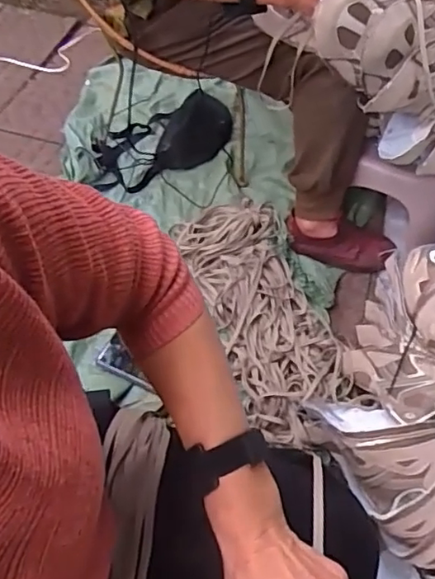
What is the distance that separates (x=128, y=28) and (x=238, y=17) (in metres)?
0.196

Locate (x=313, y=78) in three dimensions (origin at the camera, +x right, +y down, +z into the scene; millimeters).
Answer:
(162, -358, 897)

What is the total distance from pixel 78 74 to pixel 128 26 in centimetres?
51.2

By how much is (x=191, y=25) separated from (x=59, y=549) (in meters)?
0.832

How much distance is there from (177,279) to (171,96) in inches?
41.45

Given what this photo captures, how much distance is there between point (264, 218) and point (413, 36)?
453 millimetres

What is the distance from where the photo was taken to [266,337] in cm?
98.4

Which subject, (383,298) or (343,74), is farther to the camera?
(383,298)

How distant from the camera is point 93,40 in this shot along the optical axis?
144.3 centimetres

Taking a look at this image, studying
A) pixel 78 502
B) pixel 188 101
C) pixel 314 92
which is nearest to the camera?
pixel 78 502

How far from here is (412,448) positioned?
73.3 centimetres

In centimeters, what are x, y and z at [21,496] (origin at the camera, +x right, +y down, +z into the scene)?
(-8.9, 9.3, 27.0)

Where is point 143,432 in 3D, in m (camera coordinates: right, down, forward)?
(-0.069, 0.133, 0.544)

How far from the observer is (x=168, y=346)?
43.5 cm

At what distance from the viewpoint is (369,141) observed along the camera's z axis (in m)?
1.024

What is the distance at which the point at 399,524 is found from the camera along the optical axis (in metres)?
0.732

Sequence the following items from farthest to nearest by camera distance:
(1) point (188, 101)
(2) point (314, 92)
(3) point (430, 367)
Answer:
1. (1) point (188, 101)
2. (2) point (314, 92)
3. (3) point (430, 367)

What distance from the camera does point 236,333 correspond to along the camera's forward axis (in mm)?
1010

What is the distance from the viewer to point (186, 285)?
0.439 metres

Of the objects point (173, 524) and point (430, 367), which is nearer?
point (173, 524)

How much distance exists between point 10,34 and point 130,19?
0.649m

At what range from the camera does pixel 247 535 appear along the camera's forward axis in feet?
1.357

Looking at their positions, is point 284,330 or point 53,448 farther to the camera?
point 284,330
